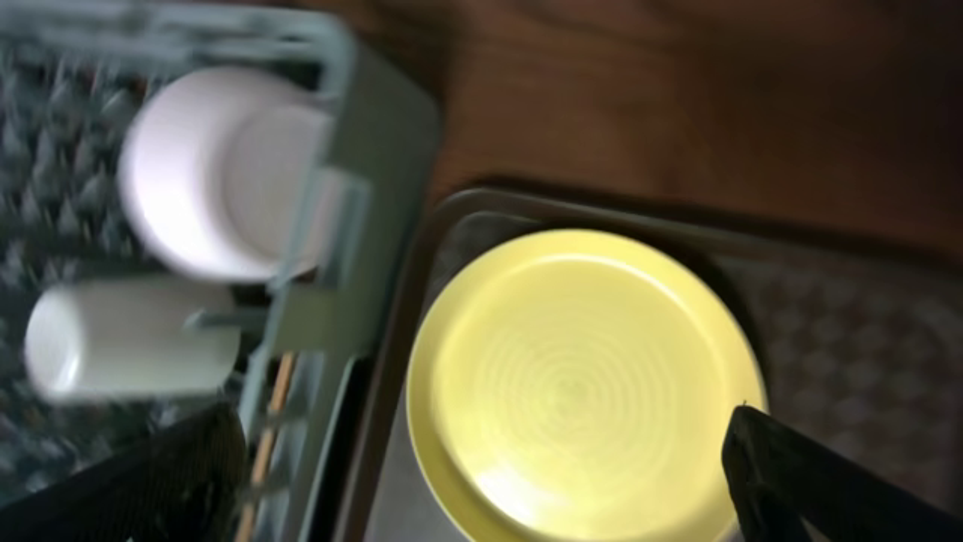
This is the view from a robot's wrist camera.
the plate near (583, 369) forward offset from the gripper tips along the tool axis = 6 inches
the plate near (583, 369) lateral side relative to the gripper = right
